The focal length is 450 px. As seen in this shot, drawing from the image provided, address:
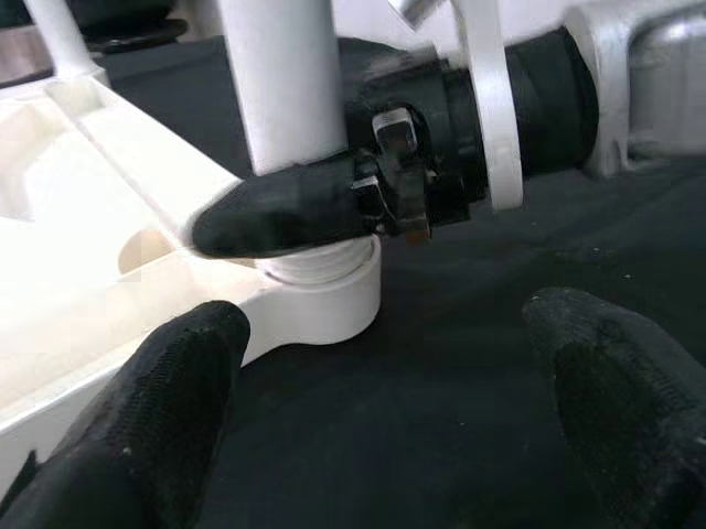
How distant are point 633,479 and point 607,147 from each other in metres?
0.113

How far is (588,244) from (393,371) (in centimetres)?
16.9

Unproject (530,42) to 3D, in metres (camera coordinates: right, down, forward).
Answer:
(0.057, -0.073, 0.146)

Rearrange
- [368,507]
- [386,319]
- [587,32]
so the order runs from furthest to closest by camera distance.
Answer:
[386,319], [368,507], [587,32]

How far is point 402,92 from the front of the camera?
5.74 inches

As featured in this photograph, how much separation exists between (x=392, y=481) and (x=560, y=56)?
17.1 cm

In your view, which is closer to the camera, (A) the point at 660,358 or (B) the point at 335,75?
(A) the point at 660,358

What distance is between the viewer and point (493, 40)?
0.448ft

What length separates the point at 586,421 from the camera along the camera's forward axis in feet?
0.252

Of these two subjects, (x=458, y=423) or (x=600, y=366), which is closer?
(x=600, y=366)

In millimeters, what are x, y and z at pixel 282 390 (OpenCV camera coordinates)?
(-37, 64, 226)

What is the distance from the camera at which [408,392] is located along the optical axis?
0.221 m

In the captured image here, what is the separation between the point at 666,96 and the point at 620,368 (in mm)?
107

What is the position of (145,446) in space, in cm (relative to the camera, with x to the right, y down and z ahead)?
(-2.9, 2.5, 6.1)

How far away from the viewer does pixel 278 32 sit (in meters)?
0.147

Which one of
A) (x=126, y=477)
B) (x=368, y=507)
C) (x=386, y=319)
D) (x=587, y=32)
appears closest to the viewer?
(x=126, y=477)

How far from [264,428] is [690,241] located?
0.292 metres

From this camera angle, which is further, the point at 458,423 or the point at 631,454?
the point at 458,423

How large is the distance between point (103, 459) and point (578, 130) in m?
0.151

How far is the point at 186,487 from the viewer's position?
68 millimetres

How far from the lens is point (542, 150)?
0.148m

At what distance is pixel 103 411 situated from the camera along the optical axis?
63mm

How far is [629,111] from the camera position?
140 mm
